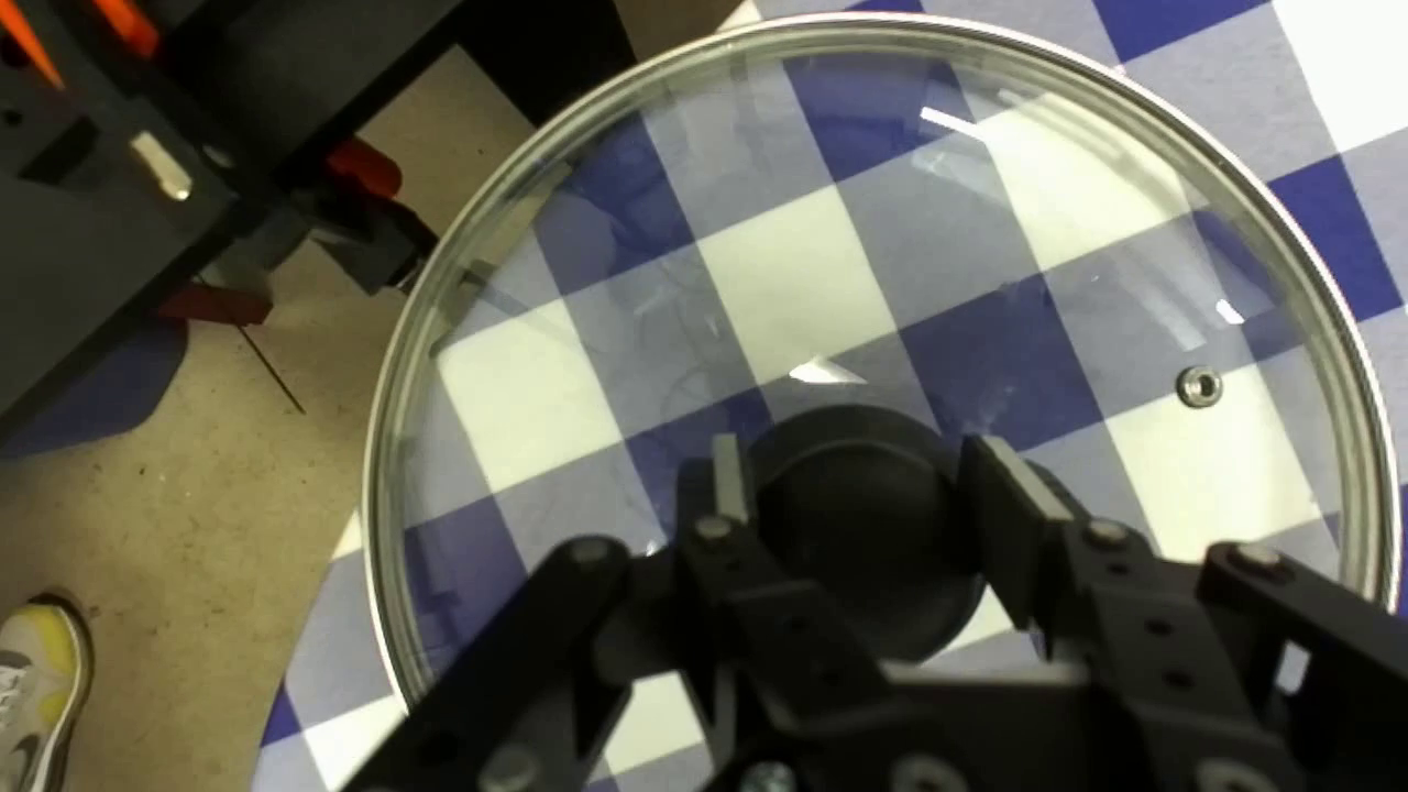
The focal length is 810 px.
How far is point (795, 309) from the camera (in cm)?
22.8
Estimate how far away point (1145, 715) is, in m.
0.08
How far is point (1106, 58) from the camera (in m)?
0.22
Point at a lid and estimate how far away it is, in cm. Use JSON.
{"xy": [867, 210], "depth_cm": 22.3}
